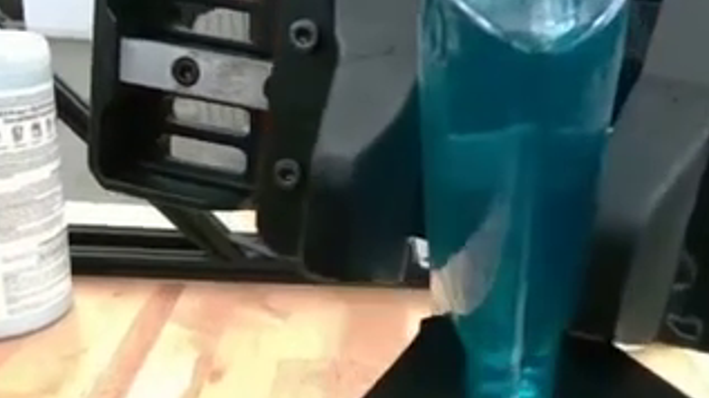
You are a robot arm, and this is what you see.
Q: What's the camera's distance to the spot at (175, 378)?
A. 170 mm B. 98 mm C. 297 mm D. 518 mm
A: D. 518 mm
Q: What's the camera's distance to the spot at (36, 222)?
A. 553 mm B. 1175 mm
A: A. 553 mm
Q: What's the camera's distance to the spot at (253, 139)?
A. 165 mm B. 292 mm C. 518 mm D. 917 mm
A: A. 165 mm
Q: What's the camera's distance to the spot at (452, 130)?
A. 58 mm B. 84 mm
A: B. 84 mm
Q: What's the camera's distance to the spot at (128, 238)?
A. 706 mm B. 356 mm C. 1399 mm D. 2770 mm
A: A. 706 mm
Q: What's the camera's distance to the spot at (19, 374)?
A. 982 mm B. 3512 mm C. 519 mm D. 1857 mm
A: C. 519 mm
